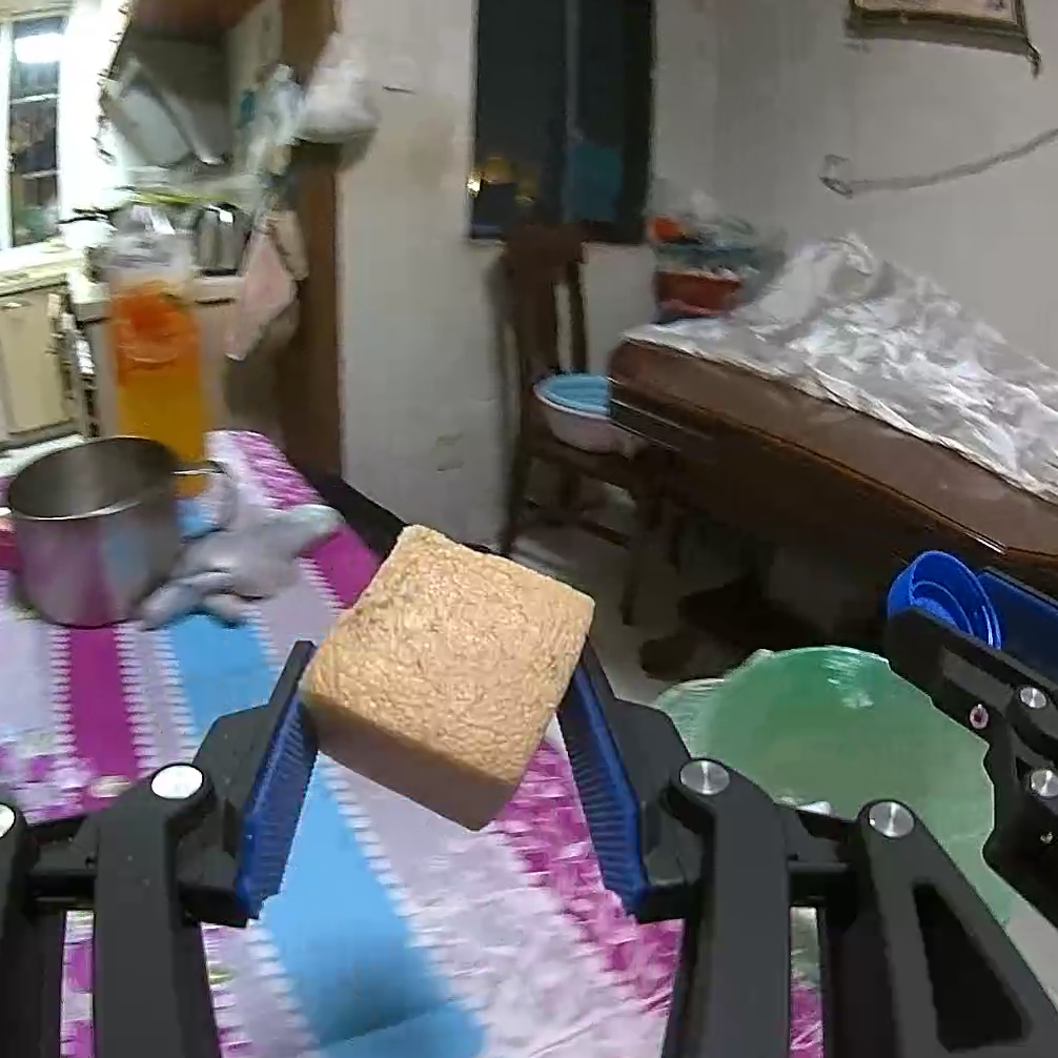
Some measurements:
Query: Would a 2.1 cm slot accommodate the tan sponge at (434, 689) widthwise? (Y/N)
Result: N
